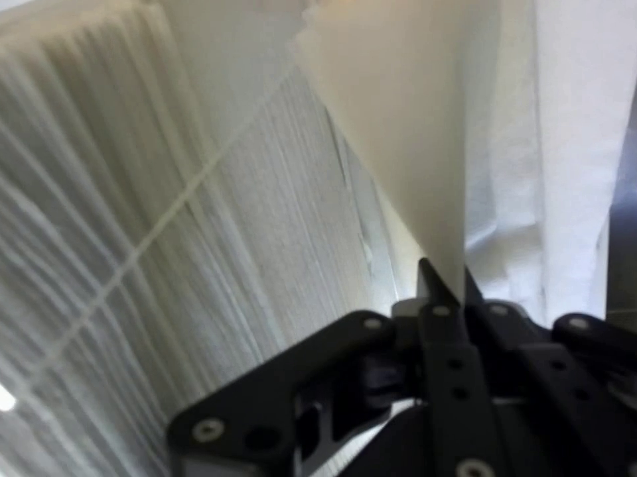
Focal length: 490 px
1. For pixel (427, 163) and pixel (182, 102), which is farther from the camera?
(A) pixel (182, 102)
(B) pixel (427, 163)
(B)
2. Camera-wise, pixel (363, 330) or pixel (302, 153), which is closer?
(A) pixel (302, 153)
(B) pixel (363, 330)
(B)
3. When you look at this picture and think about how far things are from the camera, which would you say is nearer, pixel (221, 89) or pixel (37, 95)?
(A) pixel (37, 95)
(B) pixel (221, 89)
(A)
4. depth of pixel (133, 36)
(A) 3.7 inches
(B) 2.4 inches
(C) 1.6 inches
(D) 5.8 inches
(A)
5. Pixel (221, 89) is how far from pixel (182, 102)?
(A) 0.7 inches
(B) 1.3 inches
(A)
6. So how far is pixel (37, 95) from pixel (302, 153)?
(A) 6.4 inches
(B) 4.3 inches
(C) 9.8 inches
(B)
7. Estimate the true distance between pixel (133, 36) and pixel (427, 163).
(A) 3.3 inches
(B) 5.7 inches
(A)
